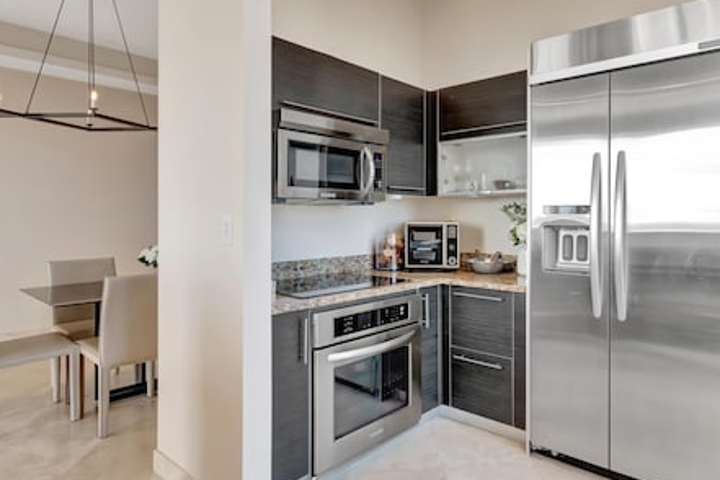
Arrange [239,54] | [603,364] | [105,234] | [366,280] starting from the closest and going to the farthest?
1. [239,54]
2. [603,364]
3. [366,280]
4. [105,234]

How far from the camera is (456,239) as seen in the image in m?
3.19

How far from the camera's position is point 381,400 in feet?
8.52

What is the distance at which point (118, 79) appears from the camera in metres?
4.97

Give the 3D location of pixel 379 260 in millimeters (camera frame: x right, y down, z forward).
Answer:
(147, 138, 3371)

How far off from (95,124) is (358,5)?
3.48m

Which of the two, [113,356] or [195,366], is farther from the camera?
[113,356]

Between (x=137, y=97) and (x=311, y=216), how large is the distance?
148 inches

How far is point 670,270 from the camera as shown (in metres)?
2.00

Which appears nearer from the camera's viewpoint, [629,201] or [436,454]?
[629,201]

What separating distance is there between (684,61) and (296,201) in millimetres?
1884

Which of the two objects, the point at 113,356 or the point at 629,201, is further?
the point at 113,356

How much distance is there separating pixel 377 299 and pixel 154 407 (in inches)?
74.3

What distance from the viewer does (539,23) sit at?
294 cm

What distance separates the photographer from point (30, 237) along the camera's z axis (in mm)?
5039

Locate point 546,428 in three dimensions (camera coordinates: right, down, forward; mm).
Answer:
(966, 970, 2441)

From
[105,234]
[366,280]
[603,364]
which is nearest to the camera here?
[603,364]

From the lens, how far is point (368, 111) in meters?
2.86

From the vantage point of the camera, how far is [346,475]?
7.98 ft

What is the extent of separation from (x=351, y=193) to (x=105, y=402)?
6.08 ft

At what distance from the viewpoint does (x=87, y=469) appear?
258 centimetres

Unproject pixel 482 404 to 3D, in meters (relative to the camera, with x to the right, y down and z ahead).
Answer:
(0.72, 0.95, 2.79)

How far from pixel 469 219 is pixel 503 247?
34cm
